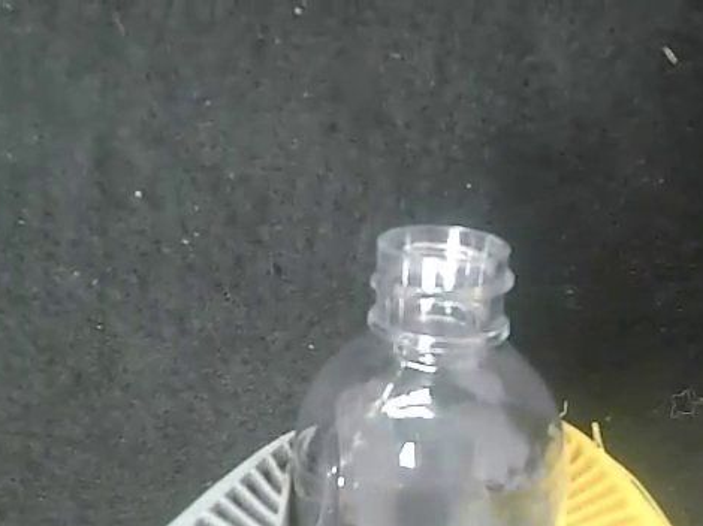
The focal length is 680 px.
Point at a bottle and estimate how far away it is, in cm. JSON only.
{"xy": [430, 474], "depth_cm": 10.0}
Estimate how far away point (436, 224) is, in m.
0.128
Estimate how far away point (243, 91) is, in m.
0.120
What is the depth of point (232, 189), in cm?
12.7
